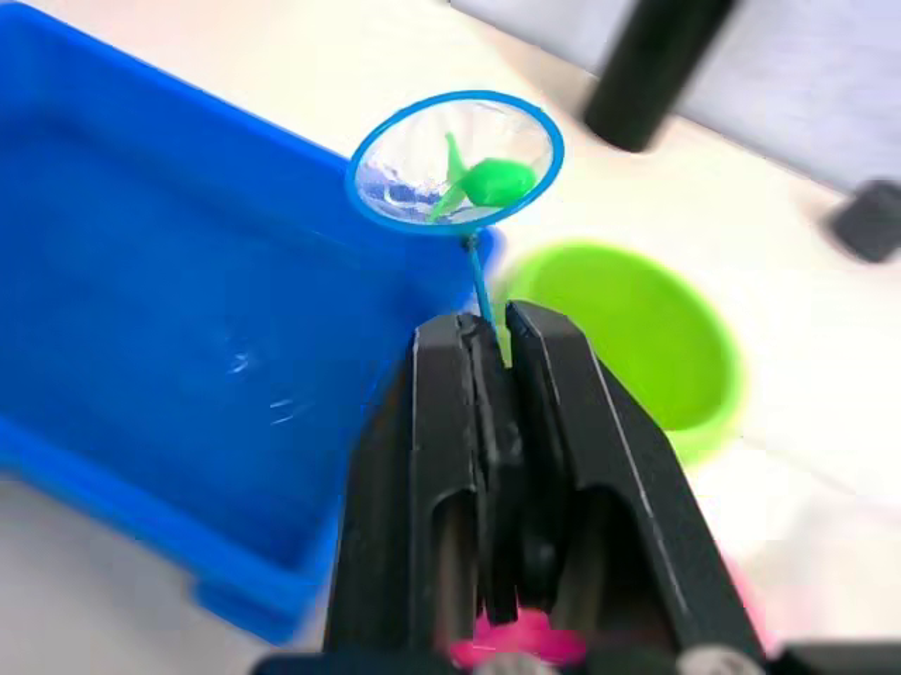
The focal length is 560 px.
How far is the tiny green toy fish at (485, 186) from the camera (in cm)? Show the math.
Real span ≈ 2.7 cm
Edge pixels: (448, 179), (525, 195)
Span in the image = √((525 - 448)² + (195 - 179)²) = 79 px
Distance from the camera = focal length · real span / span in the image = 560 · 2.7 / 79 = 19.1 cm
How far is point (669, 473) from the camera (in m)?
0.061
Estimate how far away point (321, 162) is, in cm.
28.4
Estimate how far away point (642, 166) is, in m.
0.493
